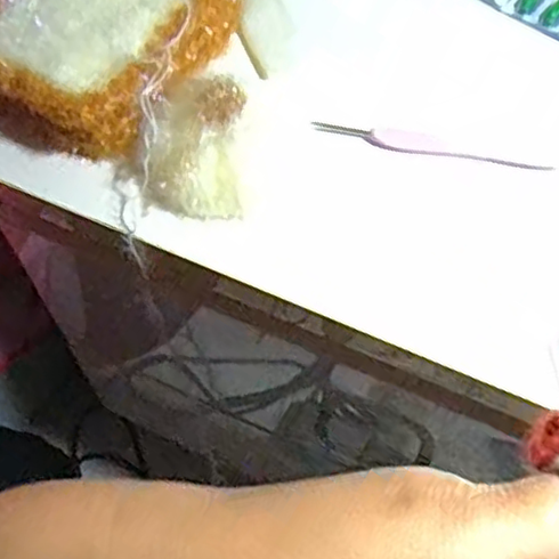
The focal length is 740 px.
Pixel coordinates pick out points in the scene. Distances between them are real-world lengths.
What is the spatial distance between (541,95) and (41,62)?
267 mm

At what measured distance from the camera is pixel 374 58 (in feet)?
1.372

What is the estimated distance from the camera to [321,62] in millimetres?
413

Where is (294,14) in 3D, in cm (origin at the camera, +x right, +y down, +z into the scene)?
(0.9, -15.2, 41.7)

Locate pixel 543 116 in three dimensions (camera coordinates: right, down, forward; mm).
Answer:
(141, -88, 404)

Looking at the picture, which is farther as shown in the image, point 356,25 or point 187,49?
point 356,25

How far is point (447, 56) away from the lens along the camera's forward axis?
0.421 metres

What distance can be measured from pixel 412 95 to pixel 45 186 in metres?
0.206

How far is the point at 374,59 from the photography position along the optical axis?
0.418 meters

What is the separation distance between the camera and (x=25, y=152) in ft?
1.245

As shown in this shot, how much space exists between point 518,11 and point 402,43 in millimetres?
72

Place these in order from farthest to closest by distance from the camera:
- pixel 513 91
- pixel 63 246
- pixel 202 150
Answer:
pixel 63 246 > pixel 513 91 > pixel 202 150

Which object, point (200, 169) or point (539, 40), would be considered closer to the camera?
point (200, 169)

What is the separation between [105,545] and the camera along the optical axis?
0.629ft

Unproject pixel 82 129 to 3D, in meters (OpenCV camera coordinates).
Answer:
(-0.095, -0.072, 0.347)

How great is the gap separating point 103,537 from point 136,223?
19.2 cm

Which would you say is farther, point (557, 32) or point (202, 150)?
point (557, 32)

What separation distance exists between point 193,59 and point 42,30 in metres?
0.080

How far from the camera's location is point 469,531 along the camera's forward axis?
0.585ft

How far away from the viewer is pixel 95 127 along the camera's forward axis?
348 mm

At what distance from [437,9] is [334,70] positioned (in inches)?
2.98

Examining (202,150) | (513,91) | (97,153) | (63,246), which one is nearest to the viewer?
(202,150)

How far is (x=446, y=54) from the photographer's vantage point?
16.62 inches
